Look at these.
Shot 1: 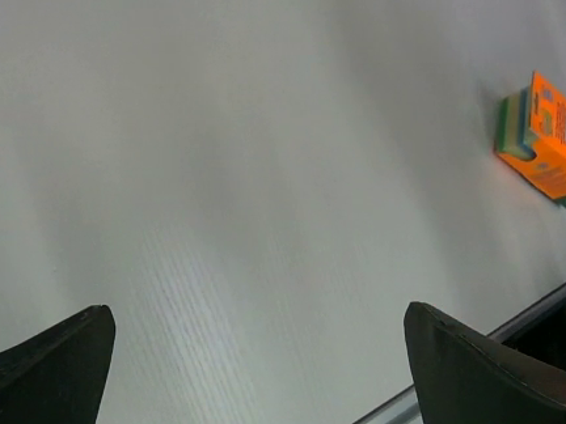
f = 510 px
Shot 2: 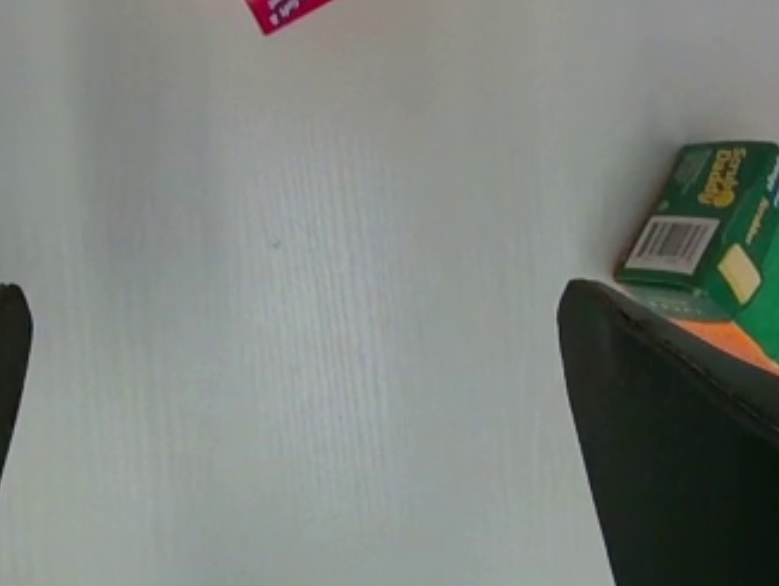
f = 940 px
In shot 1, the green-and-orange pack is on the right.
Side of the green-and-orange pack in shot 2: right.
